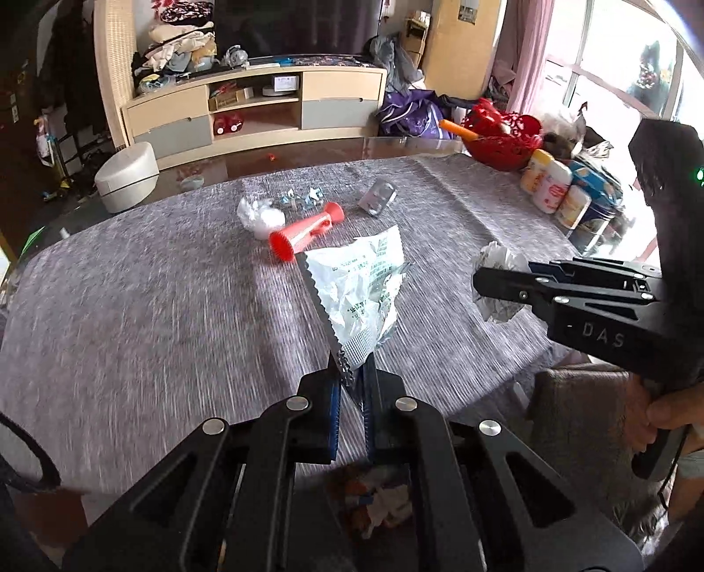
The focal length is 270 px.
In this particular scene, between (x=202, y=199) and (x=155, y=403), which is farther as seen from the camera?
(x=202, y=199)

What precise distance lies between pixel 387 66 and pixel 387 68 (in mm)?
18

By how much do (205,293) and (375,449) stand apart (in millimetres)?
236

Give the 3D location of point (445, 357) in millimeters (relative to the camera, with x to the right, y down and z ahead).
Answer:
(82, 65, 224)

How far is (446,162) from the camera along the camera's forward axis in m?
0.485

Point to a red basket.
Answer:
[502,137]

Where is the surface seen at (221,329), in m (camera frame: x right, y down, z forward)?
(-0.117, 0.041, 0.220)

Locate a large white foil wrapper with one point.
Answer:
(365, 282)

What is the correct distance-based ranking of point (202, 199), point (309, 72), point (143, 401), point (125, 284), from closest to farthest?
point (143, 401) → point (125, 284) → point (202, 199) → point (309, 72)

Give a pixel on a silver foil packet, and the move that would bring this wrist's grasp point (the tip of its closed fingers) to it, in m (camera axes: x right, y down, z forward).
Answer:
[379, 198], offset (0.034, -0.146, 0.212)

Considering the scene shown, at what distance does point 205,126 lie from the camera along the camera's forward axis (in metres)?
1.098

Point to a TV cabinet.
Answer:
[255,106]

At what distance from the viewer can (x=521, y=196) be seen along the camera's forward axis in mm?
451

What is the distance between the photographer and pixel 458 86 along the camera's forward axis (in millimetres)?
1383

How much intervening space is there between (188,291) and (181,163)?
1.393 meters

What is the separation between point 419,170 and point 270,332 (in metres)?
0.377

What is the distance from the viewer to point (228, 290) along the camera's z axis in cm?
24.7

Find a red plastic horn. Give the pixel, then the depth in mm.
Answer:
(308, 231), 273 mm

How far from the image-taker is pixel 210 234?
29.5 cm

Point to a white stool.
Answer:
(126, 176)

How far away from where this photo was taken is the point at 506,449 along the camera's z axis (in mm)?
53

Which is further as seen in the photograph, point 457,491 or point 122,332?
point 122,332

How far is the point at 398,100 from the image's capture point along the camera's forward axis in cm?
138.1
